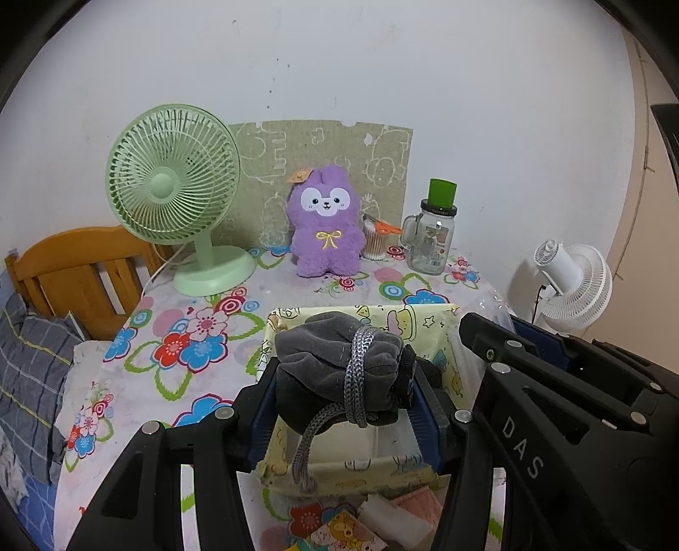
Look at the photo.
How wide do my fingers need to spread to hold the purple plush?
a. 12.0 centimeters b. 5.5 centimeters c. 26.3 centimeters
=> a. 12.0 centimeters
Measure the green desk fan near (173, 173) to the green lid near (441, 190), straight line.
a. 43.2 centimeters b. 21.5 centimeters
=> a. 43.2 centimeters
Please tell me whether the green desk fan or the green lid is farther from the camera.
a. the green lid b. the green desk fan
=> a. the green lid
